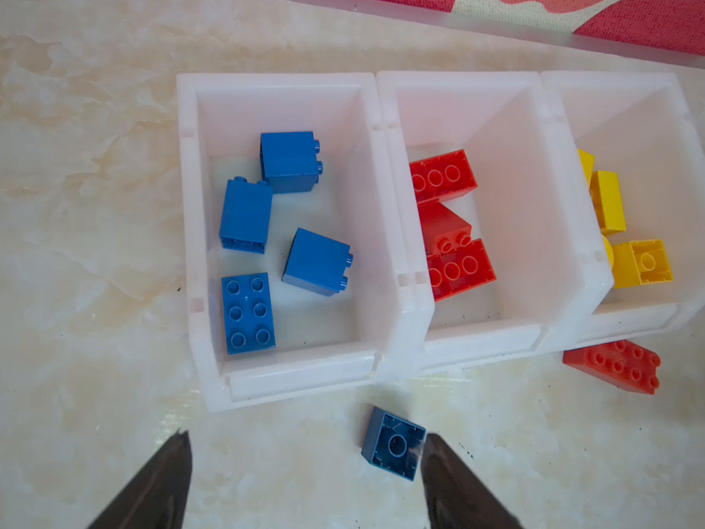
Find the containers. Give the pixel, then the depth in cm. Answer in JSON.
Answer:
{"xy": [300, 377], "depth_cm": 20.6}

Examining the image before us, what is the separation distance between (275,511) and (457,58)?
15.06 inches

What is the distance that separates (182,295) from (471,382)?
0.225 m

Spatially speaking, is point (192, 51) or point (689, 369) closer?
point (192, 51)

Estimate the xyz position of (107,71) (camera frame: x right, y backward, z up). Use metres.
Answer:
(-0.192, -0.241, 0.142)

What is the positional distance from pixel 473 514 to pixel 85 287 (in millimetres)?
250

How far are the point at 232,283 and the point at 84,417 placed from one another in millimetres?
123

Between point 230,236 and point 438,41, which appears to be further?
point 438,41

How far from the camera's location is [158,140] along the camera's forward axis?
24.4 cm

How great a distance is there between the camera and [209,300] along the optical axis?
0.170 metres

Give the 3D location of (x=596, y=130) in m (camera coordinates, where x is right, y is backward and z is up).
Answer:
(0.211, -0.330, 0.110)

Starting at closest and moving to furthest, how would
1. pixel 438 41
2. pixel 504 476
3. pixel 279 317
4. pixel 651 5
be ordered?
1. pixel 279 317
2. pixel 504 476
3. pixel 438 41
4. pixel 651 5

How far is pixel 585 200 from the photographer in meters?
0.238

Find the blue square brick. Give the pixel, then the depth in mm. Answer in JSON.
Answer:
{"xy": [394, 450], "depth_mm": 237}

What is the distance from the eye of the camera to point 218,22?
0.275 meters

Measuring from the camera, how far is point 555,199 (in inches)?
9.60

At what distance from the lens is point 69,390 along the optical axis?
0.200 m

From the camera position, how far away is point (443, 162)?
0.934 feet

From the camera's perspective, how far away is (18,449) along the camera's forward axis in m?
0.186
